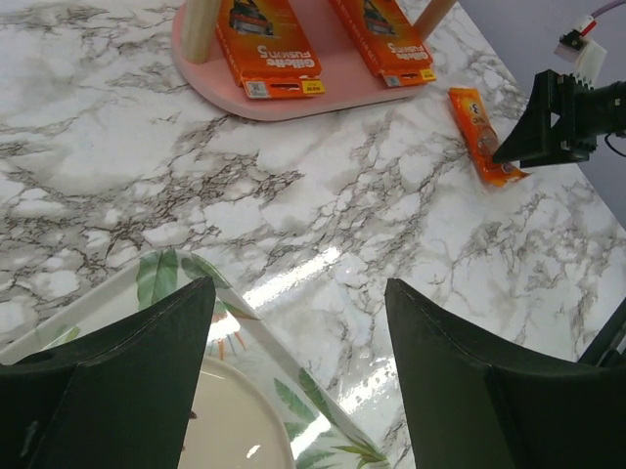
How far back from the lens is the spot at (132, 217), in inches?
13.5 inches

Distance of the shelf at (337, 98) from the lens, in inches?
18.4 inches

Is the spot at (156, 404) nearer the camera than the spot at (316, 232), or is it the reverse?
the spot at (156, 404)

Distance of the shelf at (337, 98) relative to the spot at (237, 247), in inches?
9.0 inches

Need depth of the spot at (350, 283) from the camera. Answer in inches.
16.1 inches

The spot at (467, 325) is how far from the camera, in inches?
3.8 inches

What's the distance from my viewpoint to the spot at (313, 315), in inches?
14.9 inches

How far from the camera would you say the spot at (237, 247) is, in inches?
14.7 inches

